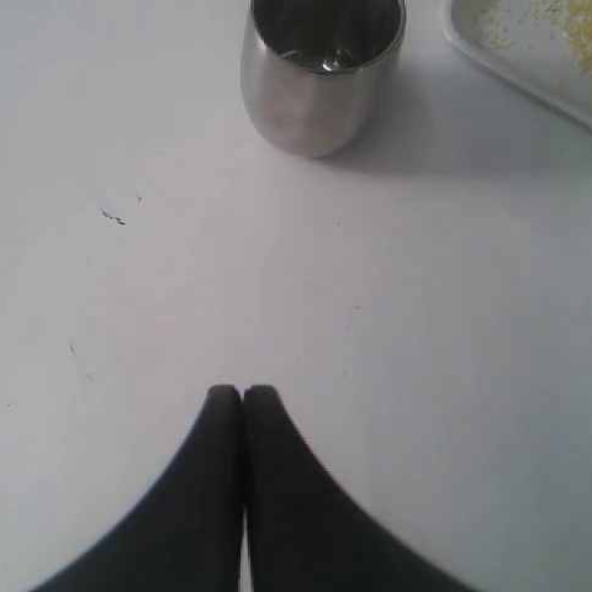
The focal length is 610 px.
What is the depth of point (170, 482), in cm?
8.2
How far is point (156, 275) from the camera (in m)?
0.303
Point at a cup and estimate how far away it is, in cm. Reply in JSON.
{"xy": [321, 58], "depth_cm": 32.5}
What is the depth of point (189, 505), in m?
0.076
